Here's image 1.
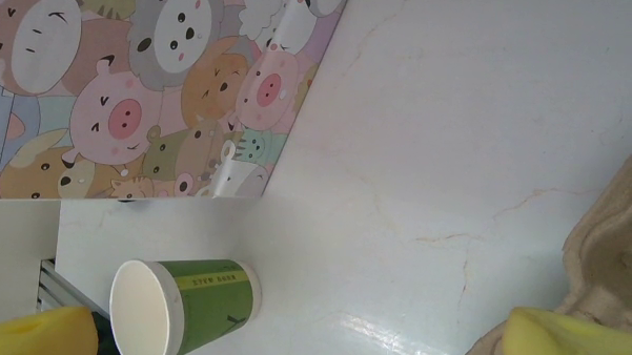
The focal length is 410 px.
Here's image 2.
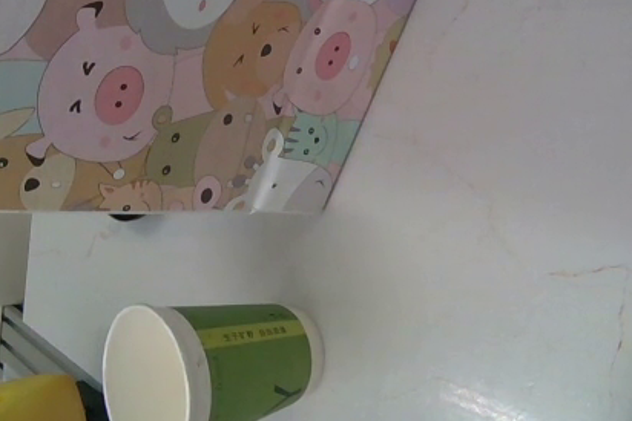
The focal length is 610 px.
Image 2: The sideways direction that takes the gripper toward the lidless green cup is left.
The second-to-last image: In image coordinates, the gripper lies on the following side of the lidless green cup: right.
